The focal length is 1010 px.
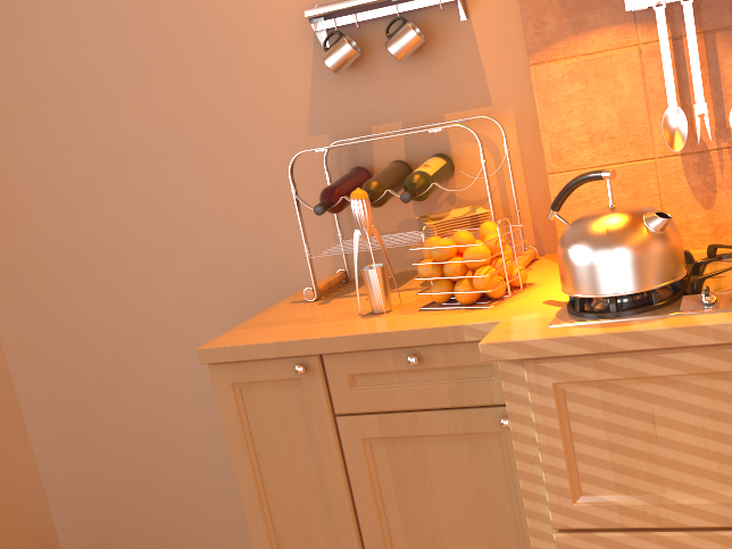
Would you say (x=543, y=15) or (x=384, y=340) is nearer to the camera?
(x=384, y=340)

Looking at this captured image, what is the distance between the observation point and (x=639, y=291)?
5.95ft

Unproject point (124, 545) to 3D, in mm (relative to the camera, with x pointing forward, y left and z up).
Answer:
(3411, 804, -904)

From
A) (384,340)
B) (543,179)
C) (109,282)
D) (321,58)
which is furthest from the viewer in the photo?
(109,282)

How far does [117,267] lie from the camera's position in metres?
3.13

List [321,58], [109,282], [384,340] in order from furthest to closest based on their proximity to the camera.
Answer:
[109,282], [321,58], [384,340]

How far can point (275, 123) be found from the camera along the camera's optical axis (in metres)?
2.80

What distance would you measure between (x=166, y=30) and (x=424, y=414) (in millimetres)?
1387

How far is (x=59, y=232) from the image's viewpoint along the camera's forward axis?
10.5 feet

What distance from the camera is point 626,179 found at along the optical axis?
230cm

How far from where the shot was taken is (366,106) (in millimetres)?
2677

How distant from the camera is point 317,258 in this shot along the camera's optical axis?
9.35ft

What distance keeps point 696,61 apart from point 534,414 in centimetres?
86

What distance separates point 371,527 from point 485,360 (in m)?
0.61

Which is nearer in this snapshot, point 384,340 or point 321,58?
point 384,340

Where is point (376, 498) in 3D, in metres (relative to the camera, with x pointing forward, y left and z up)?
(2.25, -0.02, -0.50)

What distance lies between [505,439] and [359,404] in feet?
1.09

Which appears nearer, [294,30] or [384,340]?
[384,340]

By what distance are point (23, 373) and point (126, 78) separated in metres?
1.08

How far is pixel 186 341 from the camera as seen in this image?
3.10m

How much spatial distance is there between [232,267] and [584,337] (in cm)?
143

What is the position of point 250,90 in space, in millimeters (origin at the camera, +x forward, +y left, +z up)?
(2803, 313, 503)

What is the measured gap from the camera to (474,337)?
203 cm
